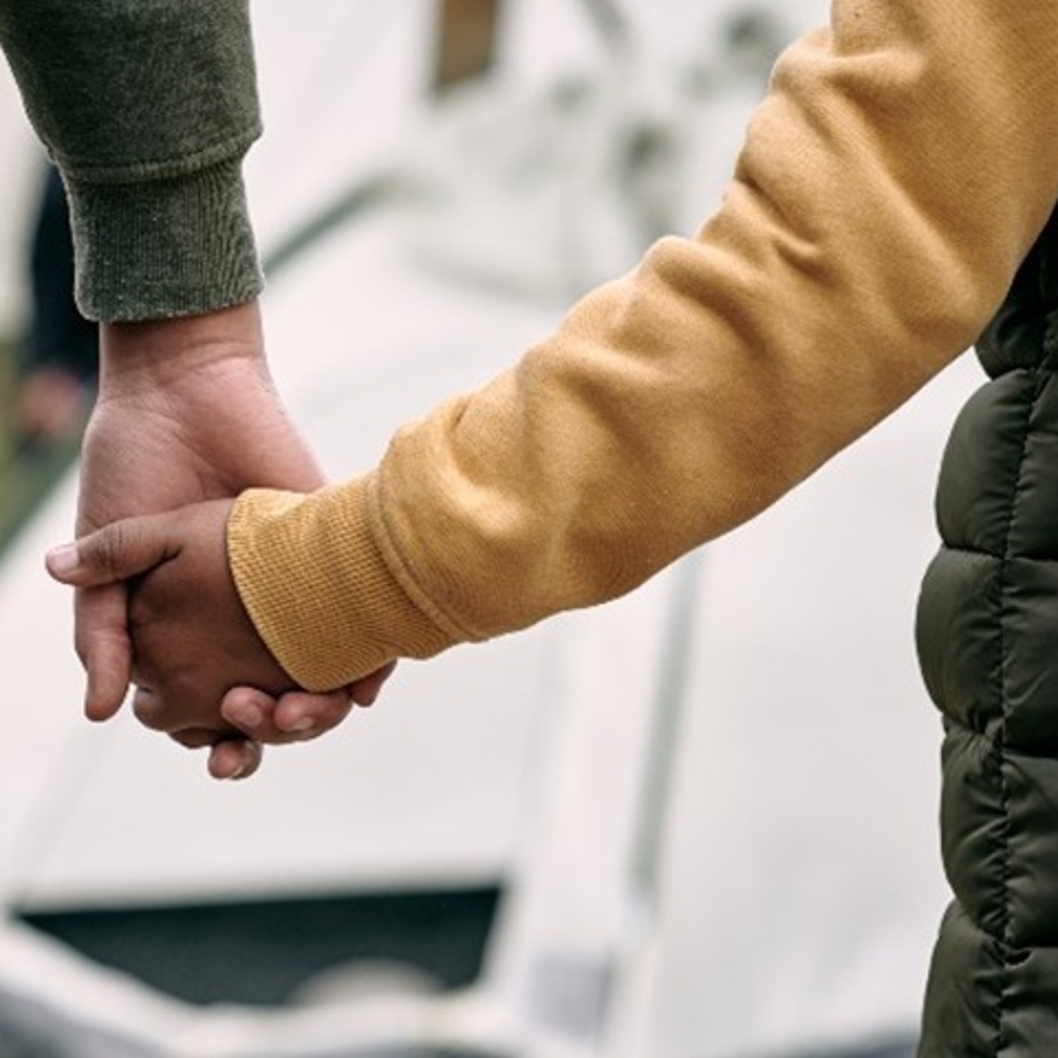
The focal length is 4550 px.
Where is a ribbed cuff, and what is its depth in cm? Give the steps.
Position in the image: (325, 585)
Edges: (247, 492), (386, 662)
Apparent size = sqrt((386 - 247)^2 + (662 - 492)^2) = 220 px
Physical size: about 8.1 cm
Distance from the camera = focal length * physical size / apparent size = 4550 * 8.1 / 220 = 167.5 cm
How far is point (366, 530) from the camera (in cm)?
163.8
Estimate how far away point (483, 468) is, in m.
1.590
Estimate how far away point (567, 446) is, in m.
1.567
